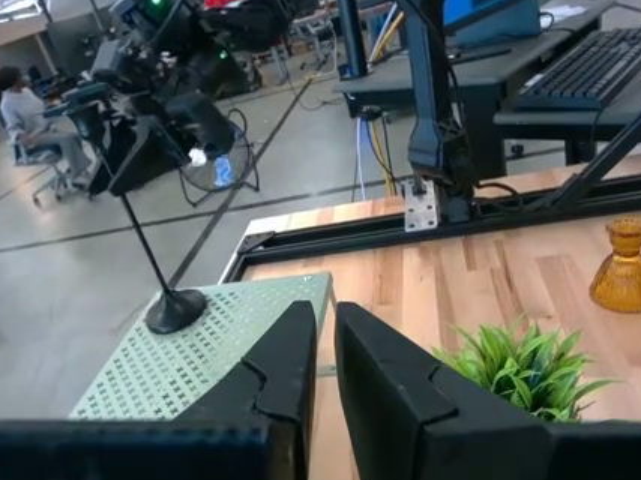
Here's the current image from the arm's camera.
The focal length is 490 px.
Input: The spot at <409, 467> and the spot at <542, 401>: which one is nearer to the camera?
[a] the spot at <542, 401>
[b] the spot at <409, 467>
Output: b
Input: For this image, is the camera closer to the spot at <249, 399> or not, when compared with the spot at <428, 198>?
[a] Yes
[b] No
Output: a
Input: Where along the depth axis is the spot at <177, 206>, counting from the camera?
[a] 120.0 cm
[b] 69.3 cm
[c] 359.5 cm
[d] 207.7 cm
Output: c
